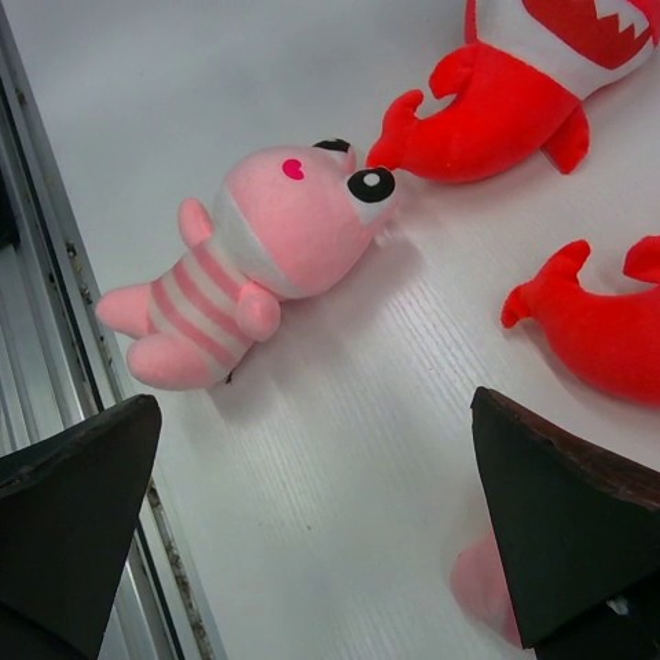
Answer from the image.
Assuming the lens faces south, is the pink plush toy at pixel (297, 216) west or east of the striped torso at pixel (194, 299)? west
Suppose a hand presses on the camera-view left side of the striped torso and shoves it sideways; will the striped torso go away from the gripper or toward the gripper? toward the gripper
